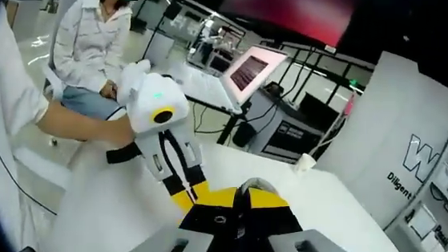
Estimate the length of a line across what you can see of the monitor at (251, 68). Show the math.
Real size ≈ 22.6 cm
Endpoints: (230, 92), (271, 48)
Size in the image = √((271 − 230)² + (92 − 48)²) = 60 px
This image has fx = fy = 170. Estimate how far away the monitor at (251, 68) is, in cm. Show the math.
Depth = focal length × real size ÷ size in the image = 170 × 22.6 ÷ 60 = 64.0 cm
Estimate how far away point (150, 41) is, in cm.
294.1
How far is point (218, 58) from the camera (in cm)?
456.7
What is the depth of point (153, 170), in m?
0.18
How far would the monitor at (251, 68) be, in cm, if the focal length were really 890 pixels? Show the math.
Depth = focal length × real size ÷ size in the image = 890 × 22.6 ÷ 60 = 335.2 cm
